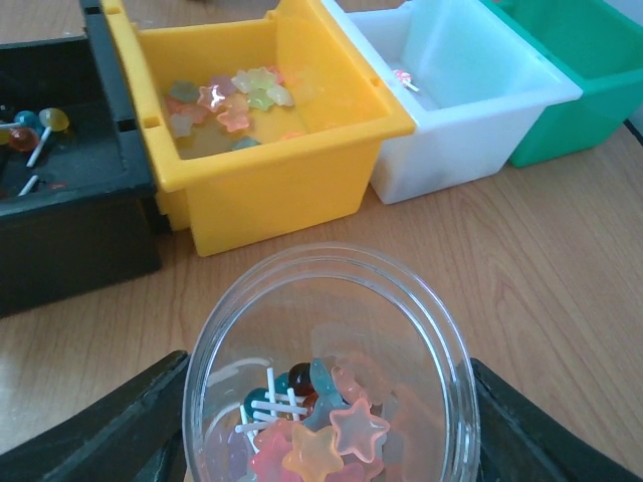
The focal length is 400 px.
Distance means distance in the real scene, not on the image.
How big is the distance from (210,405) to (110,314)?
0.448ft

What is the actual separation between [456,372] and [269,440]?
0.143 feet

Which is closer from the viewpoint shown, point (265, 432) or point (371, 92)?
point (265, 432)

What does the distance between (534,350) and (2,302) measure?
0.889 ft

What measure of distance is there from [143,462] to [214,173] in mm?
109

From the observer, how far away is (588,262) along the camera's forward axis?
0.860 ft

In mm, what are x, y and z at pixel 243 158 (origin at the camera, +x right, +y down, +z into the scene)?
(-32, -34, 162)

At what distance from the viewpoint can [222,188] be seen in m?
0.17

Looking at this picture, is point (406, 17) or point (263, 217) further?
point (406, 17)

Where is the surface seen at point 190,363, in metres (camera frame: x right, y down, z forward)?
(-0.029, 0.027, 0.087)

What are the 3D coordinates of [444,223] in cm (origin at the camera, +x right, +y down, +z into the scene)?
(8.2, -1.1, 26.2)

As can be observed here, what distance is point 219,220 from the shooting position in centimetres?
19.4

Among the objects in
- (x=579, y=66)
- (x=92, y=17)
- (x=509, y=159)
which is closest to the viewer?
(x=92, y=17)

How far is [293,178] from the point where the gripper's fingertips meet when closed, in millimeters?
115

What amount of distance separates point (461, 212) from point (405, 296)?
191 millimetres

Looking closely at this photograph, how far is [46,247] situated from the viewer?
158 mm

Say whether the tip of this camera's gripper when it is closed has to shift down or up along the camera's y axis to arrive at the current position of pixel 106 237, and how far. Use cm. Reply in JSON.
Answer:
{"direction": "up", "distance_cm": 3.5}

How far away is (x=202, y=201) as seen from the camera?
0.18 metres

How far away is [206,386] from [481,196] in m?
0.25

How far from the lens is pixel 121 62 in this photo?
0.19 m

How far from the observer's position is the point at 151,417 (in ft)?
0.23

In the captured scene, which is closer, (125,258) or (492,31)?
(125,258)

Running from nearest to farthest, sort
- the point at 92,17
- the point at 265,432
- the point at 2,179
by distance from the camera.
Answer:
the point at 265,432, the point at 92,17, the point at 2,179

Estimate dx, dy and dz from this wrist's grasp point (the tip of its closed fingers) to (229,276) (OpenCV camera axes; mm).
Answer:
(-52, -14, 122)

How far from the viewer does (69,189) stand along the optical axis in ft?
0.46

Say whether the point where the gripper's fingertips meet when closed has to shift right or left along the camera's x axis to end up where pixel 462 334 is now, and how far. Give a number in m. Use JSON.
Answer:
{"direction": "right", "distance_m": 0.078}

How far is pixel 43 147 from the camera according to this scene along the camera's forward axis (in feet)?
0.79
